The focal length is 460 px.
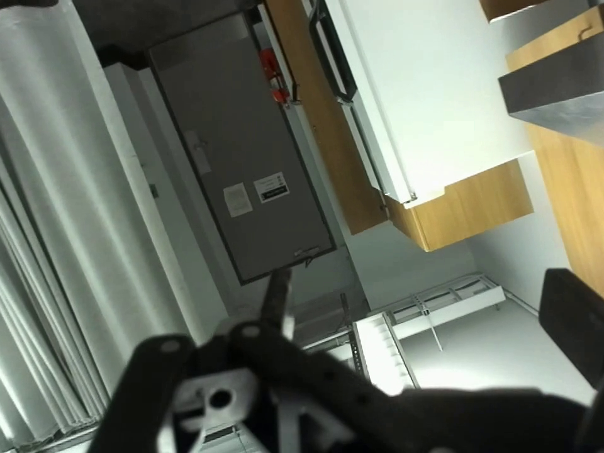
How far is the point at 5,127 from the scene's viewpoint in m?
2.866

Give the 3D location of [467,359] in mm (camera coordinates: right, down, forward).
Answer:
(949, 762, 2595)

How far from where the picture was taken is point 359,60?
137.8cm

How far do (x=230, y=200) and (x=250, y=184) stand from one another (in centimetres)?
22.5

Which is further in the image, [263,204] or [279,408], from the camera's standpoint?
[263,204]

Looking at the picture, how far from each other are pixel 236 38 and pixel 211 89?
461mm

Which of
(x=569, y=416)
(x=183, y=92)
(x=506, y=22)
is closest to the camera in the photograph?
(x=569, y=416)

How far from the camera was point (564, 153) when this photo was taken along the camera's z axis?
3.579 ft

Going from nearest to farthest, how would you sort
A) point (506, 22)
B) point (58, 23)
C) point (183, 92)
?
point (506, 22) → point (58, 23) → point (183, 92)

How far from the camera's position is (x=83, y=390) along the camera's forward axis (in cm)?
307.6

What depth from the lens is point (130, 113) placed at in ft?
12.835

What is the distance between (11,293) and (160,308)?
87.3cm

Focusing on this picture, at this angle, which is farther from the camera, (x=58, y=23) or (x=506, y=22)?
(x=58, y=23)

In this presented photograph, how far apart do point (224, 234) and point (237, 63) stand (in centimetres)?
146.7

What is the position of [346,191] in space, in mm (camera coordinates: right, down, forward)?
(233, -180, 2370)

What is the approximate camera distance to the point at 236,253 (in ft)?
13.513

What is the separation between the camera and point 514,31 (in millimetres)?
1317

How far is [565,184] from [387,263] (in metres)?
2.487

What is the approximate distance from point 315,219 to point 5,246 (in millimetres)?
2181

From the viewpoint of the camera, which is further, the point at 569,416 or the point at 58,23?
the point at 58,23

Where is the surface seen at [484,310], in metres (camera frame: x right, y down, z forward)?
(1.209, 0.556, 2.994)

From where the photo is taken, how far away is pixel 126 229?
2.982 metres

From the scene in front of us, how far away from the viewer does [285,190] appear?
3.967 m
